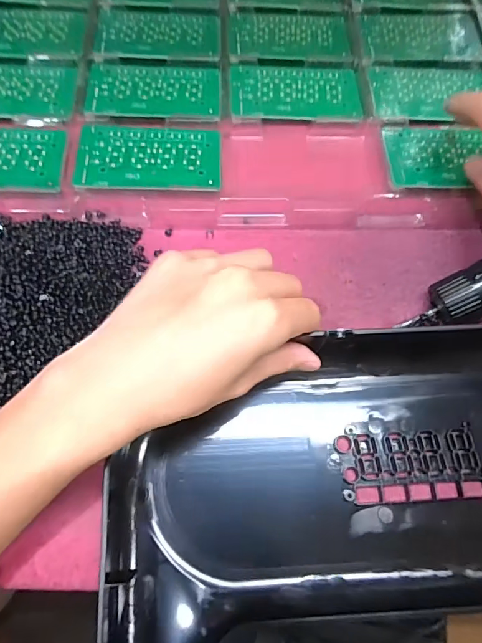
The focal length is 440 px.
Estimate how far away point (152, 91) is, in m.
0.348
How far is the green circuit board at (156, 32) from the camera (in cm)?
37.7
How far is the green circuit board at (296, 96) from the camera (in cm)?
35.9
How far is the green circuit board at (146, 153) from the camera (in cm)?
32.6
